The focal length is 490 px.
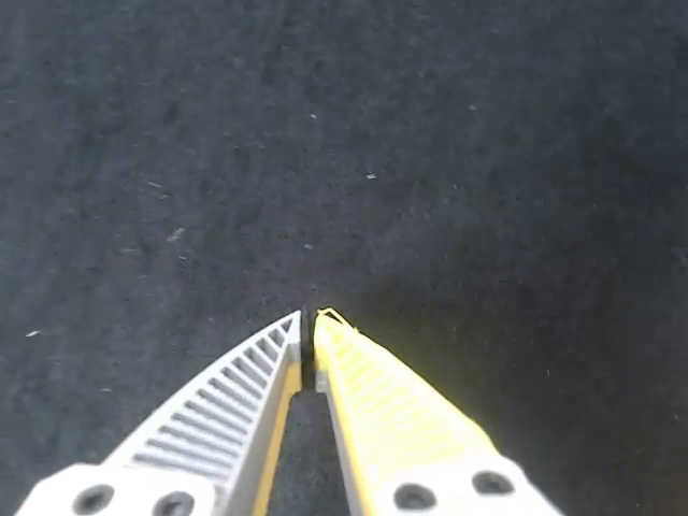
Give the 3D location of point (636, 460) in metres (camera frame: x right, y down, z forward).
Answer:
(0.094, 0.065, 0.151)

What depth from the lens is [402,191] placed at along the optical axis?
6.08 inches

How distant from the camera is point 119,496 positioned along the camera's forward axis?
0.069 metres

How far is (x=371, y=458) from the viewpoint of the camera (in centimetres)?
8.2

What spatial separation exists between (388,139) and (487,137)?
1.23 inches

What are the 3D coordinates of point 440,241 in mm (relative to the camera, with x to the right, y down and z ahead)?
(34, -3, 154)

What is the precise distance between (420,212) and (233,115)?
6.7 cm

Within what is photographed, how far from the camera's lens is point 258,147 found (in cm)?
15.5

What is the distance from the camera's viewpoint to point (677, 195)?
6.10 inches

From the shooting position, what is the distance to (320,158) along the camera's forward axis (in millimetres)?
155

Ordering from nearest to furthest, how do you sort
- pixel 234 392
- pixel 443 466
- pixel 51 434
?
pixel 443 466
pixel 234 392
pixel 51 434

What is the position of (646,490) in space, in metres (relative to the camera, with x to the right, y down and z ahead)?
(0.097, 0.074, 0.151)

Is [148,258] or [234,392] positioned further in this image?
[148,258]

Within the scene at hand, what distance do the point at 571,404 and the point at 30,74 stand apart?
0.198 meters

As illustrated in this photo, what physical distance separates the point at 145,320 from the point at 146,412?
28mm

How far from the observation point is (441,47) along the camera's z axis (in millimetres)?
157

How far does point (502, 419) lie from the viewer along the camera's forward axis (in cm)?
15.1

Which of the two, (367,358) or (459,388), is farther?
(459,388)

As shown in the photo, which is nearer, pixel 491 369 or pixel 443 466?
pixel 443 466

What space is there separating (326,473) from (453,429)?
0.254ft

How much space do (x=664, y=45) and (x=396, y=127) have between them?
0.091m

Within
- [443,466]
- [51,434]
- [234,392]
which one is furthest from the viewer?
[51,434]

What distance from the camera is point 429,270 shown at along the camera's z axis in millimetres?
153
